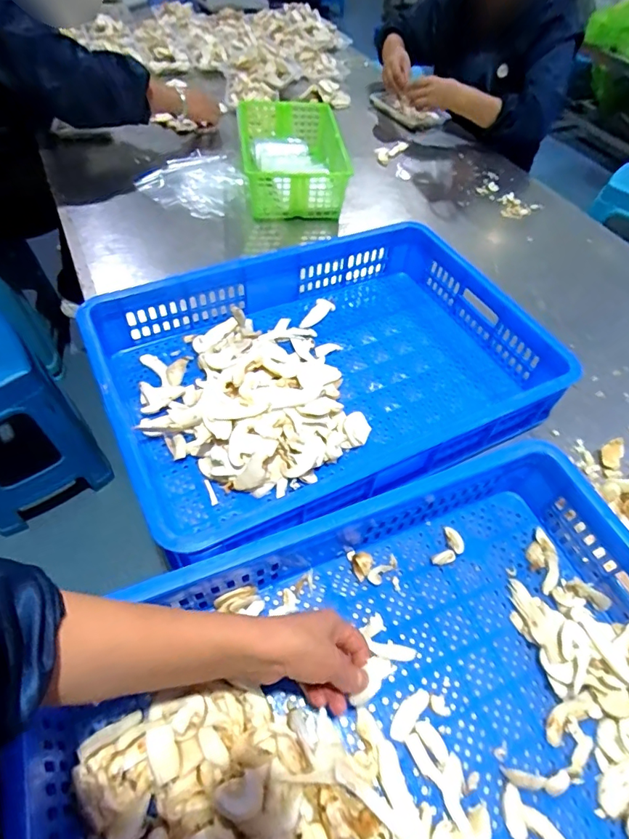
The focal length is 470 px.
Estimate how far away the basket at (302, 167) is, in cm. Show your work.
Opposite edges: (292, 101), (292, 219)
Physical size ≈ 26.5 cm
Size in the image = 219 - 101 = 118 px
Distance = focal length × physical size / size in the image = 470 × 26.5 / 118 = 105.6 cm
